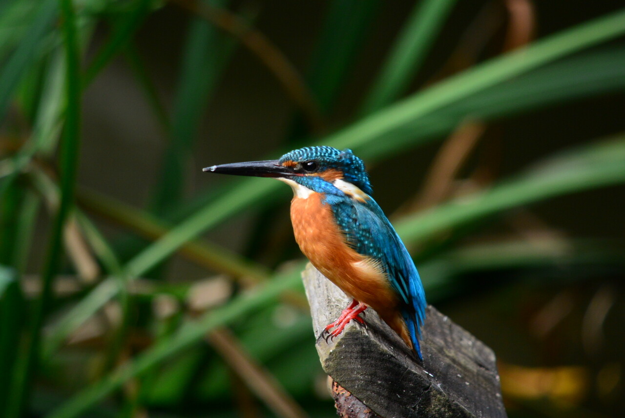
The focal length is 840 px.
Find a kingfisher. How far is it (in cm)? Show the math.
Pixel: (347, 236)
Edges: (285, 154), (422, 358)
Size in the image = √((422 - 285)² + (358 - 154)²) = 246 px
True size ≈ 12.3 cm
Depth = focal length · true size / size in the image = 840 · 12.3 / 246 = 42.0 cm
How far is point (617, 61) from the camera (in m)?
0.624
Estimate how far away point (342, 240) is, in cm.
41.7
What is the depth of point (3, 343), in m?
0.541
